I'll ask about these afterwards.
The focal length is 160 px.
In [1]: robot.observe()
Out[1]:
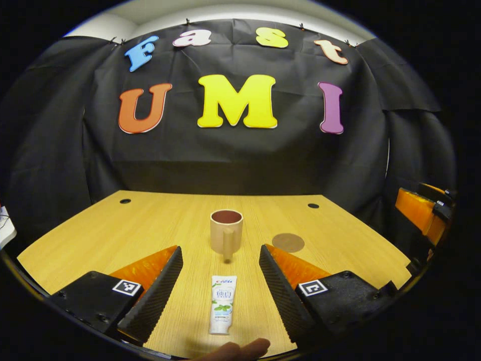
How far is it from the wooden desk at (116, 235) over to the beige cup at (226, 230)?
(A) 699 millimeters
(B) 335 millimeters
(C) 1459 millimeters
B
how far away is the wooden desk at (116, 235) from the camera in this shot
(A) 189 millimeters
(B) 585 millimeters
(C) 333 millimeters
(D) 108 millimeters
C
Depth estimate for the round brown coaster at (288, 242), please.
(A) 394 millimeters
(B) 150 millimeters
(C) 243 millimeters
A
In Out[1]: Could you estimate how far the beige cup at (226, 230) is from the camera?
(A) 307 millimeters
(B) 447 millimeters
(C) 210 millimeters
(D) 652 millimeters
A
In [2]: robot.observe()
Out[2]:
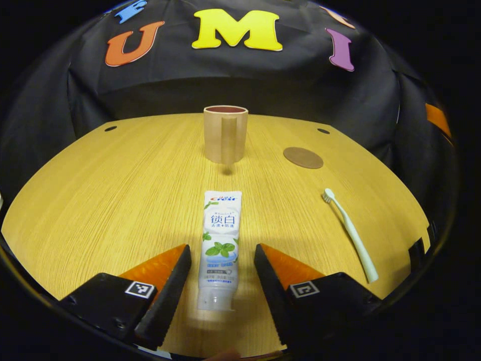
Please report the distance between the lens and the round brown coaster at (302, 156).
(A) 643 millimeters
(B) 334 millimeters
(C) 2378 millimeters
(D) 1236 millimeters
B
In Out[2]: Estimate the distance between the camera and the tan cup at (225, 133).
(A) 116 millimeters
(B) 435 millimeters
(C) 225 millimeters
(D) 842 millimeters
C
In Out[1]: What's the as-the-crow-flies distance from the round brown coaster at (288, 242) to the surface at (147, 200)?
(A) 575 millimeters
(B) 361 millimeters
A
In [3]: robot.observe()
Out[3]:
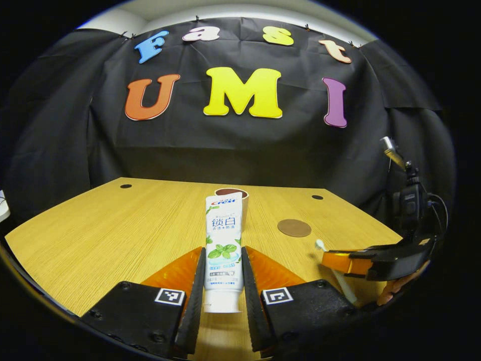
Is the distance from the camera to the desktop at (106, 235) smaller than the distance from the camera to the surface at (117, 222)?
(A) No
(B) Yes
B
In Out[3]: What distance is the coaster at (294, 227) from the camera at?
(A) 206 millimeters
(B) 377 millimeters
B
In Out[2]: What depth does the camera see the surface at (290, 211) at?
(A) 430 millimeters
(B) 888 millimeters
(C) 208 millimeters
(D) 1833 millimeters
C
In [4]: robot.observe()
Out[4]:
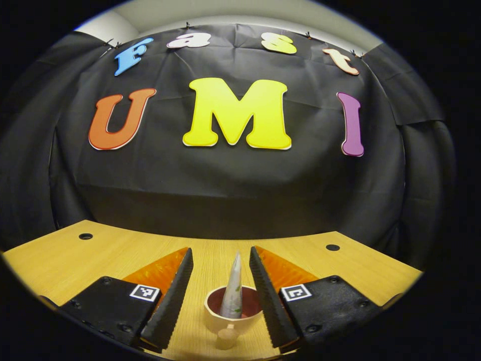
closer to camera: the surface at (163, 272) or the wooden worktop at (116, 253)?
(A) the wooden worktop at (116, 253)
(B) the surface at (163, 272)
B
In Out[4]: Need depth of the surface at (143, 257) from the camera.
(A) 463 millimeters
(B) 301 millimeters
B
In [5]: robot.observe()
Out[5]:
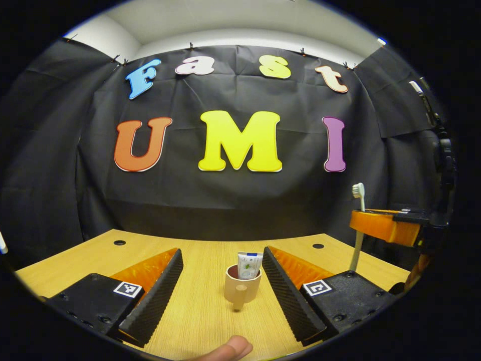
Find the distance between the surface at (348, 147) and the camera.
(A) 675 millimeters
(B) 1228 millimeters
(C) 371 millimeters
A
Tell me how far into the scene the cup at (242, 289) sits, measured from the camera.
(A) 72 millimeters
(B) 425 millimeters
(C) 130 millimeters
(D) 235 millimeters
D
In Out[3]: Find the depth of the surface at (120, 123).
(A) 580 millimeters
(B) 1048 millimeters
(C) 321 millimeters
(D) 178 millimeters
A
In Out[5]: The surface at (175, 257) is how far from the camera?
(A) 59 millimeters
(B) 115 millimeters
B
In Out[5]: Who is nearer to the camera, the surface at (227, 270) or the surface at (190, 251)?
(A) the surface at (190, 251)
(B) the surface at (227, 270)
B
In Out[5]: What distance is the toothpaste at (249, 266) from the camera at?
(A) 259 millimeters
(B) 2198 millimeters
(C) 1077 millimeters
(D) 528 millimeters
A
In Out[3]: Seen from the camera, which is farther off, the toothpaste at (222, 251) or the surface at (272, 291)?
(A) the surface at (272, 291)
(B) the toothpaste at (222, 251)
B
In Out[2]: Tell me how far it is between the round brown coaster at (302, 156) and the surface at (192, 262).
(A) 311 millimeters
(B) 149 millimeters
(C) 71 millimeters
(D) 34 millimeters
A
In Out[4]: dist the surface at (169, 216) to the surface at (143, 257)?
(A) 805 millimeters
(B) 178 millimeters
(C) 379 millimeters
B
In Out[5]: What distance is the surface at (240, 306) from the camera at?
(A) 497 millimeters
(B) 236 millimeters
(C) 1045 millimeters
B
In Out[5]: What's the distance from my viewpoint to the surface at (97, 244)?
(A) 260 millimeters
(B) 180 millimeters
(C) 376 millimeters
C
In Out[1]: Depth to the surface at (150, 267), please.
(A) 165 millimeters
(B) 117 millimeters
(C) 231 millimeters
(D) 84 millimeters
D
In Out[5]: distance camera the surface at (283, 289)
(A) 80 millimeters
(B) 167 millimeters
A
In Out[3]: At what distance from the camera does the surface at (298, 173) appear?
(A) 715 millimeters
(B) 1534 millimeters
A
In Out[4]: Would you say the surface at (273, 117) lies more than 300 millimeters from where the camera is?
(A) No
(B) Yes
B
